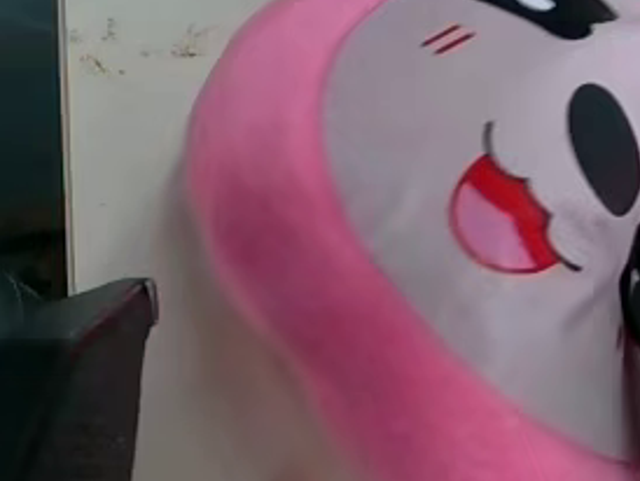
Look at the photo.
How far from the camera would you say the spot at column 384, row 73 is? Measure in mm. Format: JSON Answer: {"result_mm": 101}
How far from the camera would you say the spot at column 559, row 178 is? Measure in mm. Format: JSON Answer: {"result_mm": 94}
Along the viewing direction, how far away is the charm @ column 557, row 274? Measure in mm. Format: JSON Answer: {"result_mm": 93}
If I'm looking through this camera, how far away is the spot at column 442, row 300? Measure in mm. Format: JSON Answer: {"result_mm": 92}
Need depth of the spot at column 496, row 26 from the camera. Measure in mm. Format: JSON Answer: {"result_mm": 101}
